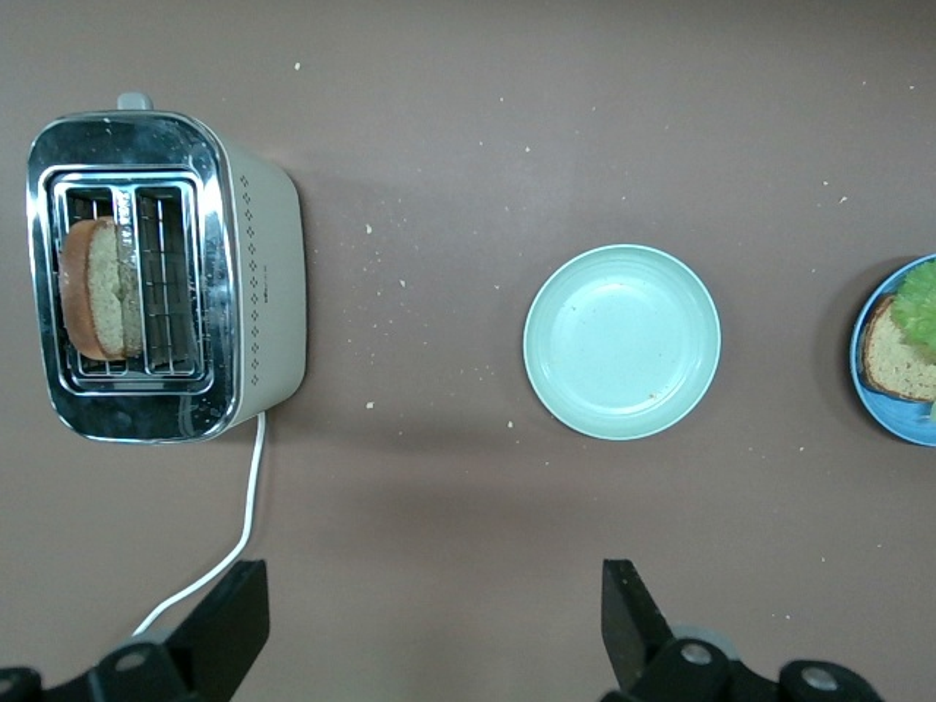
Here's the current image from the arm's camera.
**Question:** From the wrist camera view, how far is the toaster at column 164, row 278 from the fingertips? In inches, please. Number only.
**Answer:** 15.3

